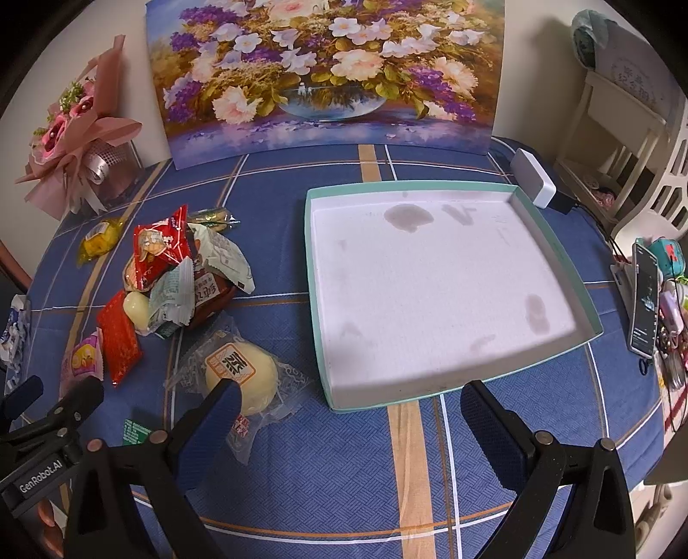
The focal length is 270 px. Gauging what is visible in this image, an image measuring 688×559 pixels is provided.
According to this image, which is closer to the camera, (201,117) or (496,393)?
(496,393)

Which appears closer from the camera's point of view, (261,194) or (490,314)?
(490,314)

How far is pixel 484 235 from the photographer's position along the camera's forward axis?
0.914ft

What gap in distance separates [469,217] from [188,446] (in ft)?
1.121

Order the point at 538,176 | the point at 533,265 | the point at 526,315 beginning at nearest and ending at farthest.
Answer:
the point at 526,315 < the point at 533,265 < the point at 538,176

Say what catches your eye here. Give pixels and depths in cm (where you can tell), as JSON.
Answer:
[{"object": "clear-wrapped bun", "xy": [241, 372]}, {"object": "phone", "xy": [645, 310]}, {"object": "flower painting", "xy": [327, 78], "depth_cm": 29.3}, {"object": "teal tray", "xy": [314, 301], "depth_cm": 21.4}, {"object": "white box", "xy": [533, 176], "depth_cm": 29.9}]

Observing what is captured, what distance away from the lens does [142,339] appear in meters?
0.222

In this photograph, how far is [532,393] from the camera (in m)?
0.191

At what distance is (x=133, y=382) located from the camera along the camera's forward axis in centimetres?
19.8

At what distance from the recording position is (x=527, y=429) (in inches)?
2.47

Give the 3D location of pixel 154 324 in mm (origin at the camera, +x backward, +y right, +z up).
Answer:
(-197, -181, -20)

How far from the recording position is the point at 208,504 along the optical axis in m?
0.149

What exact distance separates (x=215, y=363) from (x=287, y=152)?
364 millimetres

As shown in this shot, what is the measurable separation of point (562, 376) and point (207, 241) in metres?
0.371

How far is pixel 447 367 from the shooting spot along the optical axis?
0.679ft

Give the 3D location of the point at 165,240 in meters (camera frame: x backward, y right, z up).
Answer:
(-0.213, -0.183, 0.063)

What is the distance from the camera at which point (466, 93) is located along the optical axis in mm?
299
